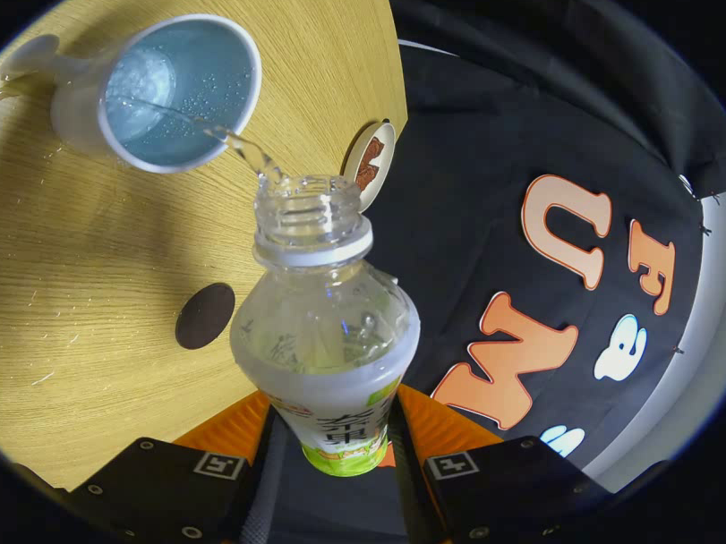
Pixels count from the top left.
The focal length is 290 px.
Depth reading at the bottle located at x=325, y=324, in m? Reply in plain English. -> Measured from the camera, the bottle located at x=325, y=324 is 0.082 meters away.
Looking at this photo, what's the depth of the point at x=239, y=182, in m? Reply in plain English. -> In this image, the depth of the point at x=239, y=182 is roughly 0.298 meters.
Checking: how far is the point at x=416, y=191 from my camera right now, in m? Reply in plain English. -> The camera sees the point at x=416, y=191 at a depth of 0.707 meters.
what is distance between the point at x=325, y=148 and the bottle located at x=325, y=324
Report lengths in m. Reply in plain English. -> The distance from the point at x=325, y=148 to the bottle located at x=325, y=324 is 0.434 meters.
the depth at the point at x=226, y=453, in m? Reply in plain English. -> The range from the camera to the point at x=226, y=453 is 0.075 meters.
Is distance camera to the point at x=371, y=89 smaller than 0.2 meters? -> No
